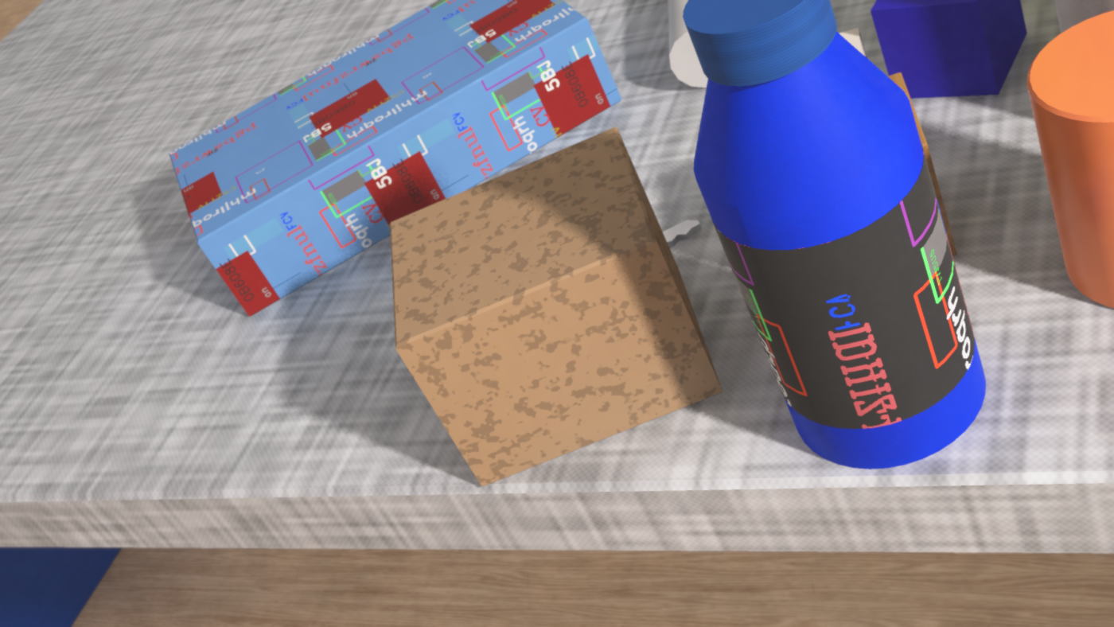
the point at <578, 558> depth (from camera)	1410mm
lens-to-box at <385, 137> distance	496mm
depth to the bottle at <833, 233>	289mm
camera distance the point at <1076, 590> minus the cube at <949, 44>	728mm
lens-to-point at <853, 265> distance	295mm
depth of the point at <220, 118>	669mm
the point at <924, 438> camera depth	328mm
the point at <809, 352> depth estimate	315mm
